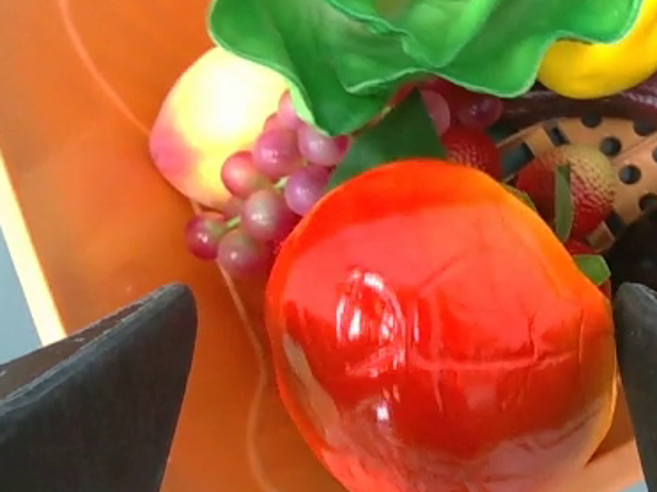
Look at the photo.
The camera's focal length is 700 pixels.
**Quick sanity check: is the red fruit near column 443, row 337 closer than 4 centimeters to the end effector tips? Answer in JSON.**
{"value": true}

